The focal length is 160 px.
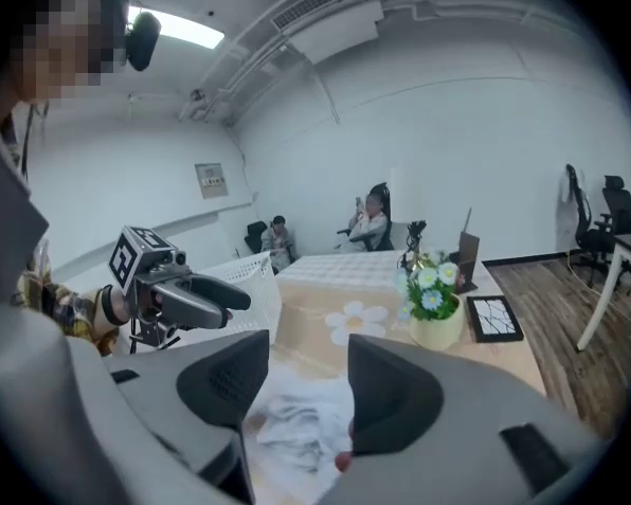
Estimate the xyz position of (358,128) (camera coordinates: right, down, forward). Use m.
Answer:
(0.469, -1.335, 1.429)

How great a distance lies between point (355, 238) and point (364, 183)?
777 mm

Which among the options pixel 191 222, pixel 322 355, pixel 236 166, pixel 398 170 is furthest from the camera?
pixel 236 166

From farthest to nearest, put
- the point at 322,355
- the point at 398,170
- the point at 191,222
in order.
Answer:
the point at 191,222 → the point at 398,170 → the point at 322,355

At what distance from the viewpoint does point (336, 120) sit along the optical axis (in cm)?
148.1

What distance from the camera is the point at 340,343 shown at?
343 millimetres

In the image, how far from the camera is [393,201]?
1.533 ft

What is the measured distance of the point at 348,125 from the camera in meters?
1.454

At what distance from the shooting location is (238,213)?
222.0 cm

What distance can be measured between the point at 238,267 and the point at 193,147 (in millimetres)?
2242

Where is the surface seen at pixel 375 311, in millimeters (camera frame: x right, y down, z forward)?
(165, 164, 410)

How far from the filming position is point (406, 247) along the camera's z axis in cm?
166.4

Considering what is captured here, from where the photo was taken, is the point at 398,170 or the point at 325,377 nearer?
the point at 325,377

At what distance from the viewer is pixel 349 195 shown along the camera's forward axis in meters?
1.754

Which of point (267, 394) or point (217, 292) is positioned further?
point (267, 394)

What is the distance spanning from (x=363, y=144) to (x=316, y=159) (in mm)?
586

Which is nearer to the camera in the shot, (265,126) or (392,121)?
(392,121)

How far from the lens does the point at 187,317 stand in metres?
0.123

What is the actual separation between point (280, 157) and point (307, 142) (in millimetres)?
452

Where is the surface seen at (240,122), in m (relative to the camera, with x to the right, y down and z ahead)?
(-1.190, -2.098, 1.976)

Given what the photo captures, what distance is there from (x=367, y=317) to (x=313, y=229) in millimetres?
1803

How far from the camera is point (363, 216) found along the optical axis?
4.393 feet

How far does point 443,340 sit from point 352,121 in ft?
6.558
